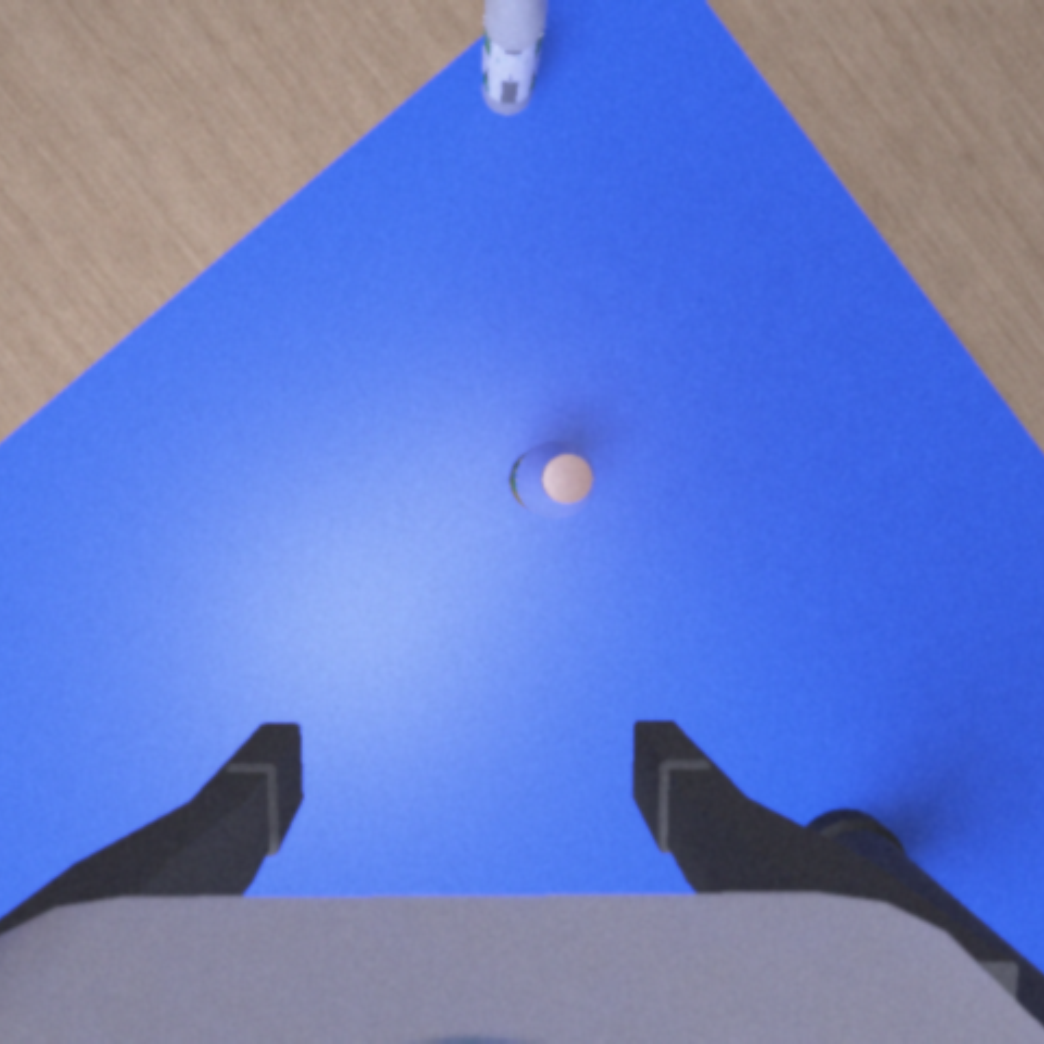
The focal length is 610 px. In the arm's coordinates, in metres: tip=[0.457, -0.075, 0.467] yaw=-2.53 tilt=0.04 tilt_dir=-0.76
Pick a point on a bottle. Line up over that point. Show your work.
Bottle: pixel (557, 479)
Going straight down, the gripper lands at: (468, 553)
Offset right in the image ≈ 0.055 m
Offset up in the image ≈ 0.061 m
Image right, in the arm's axes = (cos(yaw), sin(yaw)) = (cos(-2.53), sin(-2.53)) = (-0.819, -0.574)
Image up, in the arm's axes = (-sin(yaw), cos(yaw)) = (0.574, -0.819)
Move = offset right × image right + offset up × image up = 0.055 × (-0.819, -0.574) + 0.061 × (0.574, -0.819) = (-0.010, -0.082) m
New position = tip + move = (0.457, -0.075) + (-0.010, -0.082) = (0.447, -0.157) m
Length of the move = √((-0.010)² + (-0.082)²) = 0.083 m
Lined up to begin with (within 0.02 m)? 0.083 ≥ 0.02, so no
